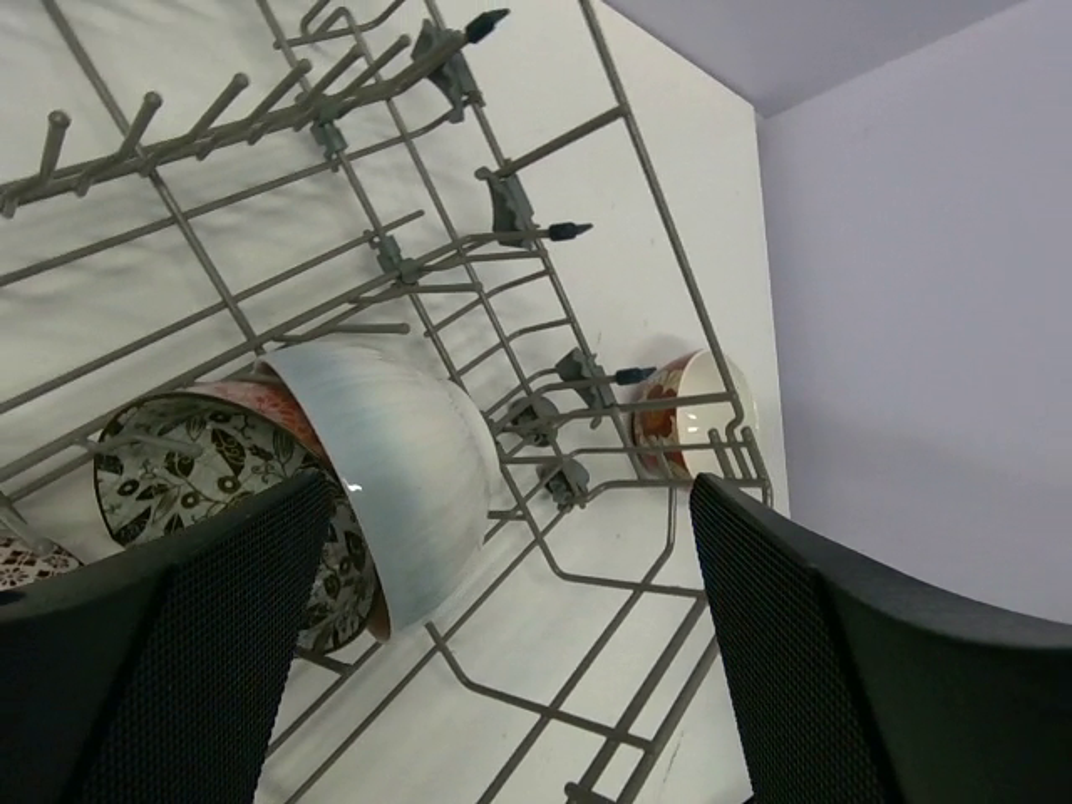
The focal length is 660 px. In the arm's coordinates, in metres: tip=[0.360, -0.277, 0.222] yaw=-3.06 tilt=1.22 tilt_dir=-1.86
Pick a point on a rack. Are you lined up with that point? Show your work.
Rack: at (533, 406)
Going straight down, the gripper lands at: (360, 492)
Error right in the picture ~ 0.176 m
Error up in the picture ~ 0.063 m
Picture right, in the arm's axes = (cos(yaw), sin(yaw)) = (cos(-3.06), sin(-3.06)) = (-0.997, -0.082)
Picture up, in the arm's axes = (-sin(yaw), cos(yaw)) = (0.082, -0.997)
Move = error right * picture right + error up * picture up = 0.176 * (-0.997, -0.082) + 0.063 * (0.082, -0.997) = (-0.170, -0.077) m
Goal = tip + move = (0.360, -0.277) + (-0.170, -0.077) = (0.190, -0.354) m
Length of the move = sqrt((-0.170)**2 + (-0.077)**2) = 0.187 m
Lined up (within 0.02 m)? 0.187 >= 0.02, so no
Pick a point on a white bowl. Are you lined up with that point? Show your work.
White bowl: at (407, 443)
Going straight down, the gripper lands at: (360, 492)
Error right in the picture ~ 0.016 m
Error up in the picture ~ 0.016 m
Picture right, in the arm's axes = (cos(yaw), sin(yaw)) = (cos(-3.06), sin(-3.06)) = (-0.997, -0.082)
Picture up, in the arm's axes = (-sin(yaw), cos(yaw)) = (0.082, -0.997)
Move = error right * picture right + error up * picture up = 0.016 * (-0.997, -0.082) + 0.016 * (0.082, -0.997) = (-0.015, -0.017) m
Goal = tip + move = (0.360, -0.277) + (-0.015, -0.017) = (0.345, -0.294) m
Length of the move = sqrt((-0.015)**2 + (-0.017)**2) = 0.023 m
Lined up (within 0.02 m)? 0.023 >= 0.02, so no
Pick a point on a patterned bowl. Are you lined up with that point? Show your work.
Patterned bowl: at (185, 453)
Going straight down, the gripper lands at: (360, 492)
Error right in the picture ~ -0.019 m
Error up in the picture ~ 0.018 m
Picture right, in the arm's axes = (cos(yaw), sin(yaw)) = (cos(-3.06), sin(-3.06)) = (-0.997, -0.082)
Picture up, in the arm's axes = (-sin(yaw), cos(yaw)) = (0.082, -0.997)
Move = error right * picture right + error up * picture up = -0.019 * (-0.997, -0.082) + 0.018 * (0.082, -0.997) = (0.020, -0.016) m
Goal = tip + move = (0.360, -0.277) + (0.020, -0.016) = (0.380, -0.293) m
Length of the move = sqrt(0.020**2 + (-0.016)**2) = 0.026 m
Lined up (within 0.02 m)? 0.026 >= 0.02, so no
